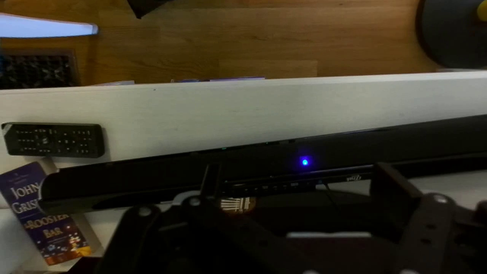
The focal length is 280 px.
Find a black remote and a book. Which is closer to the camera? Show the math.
Black remote: at (34, 139), depth ≈ 46.0 cm
Book: at (59, 233), depth ≈ 51.0 cm
Depths: 46.0 < 51.0
Closer to the camera: black remote
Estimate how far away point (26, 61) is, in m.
1.105
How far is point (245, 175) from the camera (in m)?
0.373
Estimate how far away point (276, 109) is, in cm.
42.1
